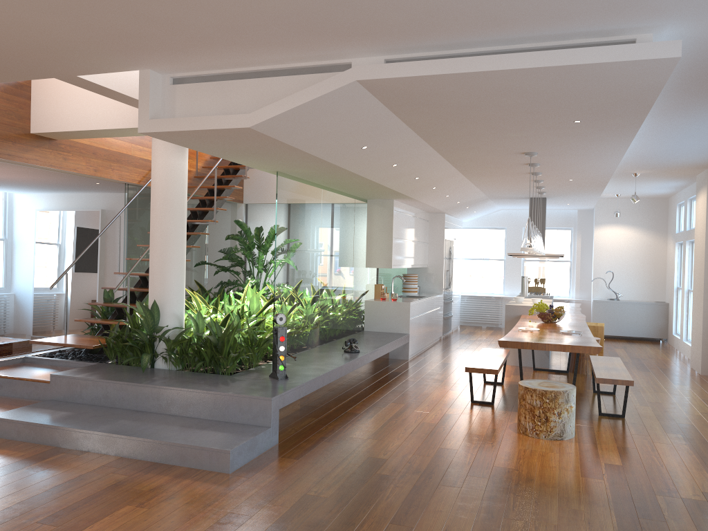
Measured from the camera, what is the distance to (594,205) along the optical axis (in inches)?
458

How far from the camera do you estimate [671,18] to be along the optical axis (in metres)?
3.17

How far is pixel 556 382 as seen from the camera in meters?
5.25

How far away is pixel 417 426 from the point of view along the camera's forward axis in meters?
5.22

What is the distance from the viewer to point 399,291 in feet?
35.5

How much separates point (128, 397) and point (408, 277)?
6147 millimetres

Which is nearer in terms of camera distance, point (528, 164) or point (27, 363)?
point (27, 363)

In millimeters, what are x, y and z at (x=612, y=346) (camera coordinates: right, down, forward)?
(4468, 1402, 10580)

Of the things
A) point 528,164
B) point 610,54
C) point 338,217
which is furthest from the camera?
point 338,217

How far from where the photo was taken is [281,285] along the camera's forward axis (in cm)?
622

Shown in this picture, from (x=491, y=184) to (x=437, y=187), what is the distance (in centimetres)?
107

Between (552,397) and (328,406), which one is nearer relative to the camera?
(552,397)

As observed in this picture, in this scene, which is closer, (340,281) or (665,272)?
(340,281)

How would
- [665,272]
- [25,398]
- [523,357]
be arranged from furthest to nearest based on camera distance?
[665,272] → [523,357] → [25,398]

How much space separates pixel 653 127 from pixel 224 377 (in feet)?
14.8

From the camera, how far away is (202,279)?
9.27 metres

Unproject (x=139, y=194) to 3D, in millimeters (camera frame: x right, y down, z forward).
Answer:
(-2738, -904, 7821)

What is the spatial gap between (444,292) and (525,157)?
489 centimetres

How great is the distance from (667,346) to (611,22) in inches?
354

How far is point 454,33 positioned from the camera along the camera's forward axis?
3.46m

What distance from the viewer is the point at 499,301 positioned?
43.4 feet

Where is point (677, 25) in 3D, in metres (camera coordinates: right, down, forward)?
(1.72, -1.28, 3.26)

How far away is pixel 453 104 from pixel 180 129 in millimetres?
1900
